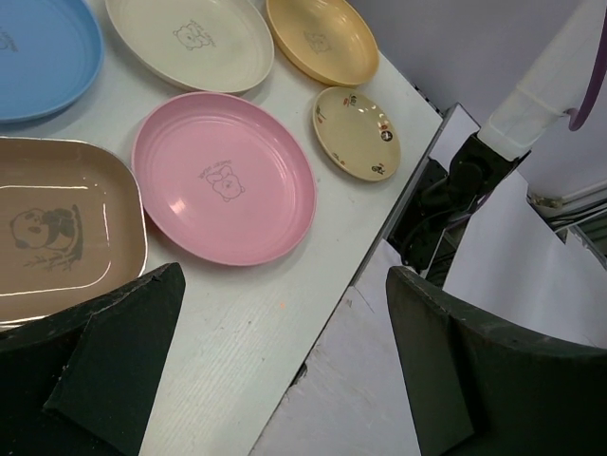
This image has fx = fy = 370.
Operator: Does the pink plate fit in 0.32 meters of space side to side?
Robot: Yes.
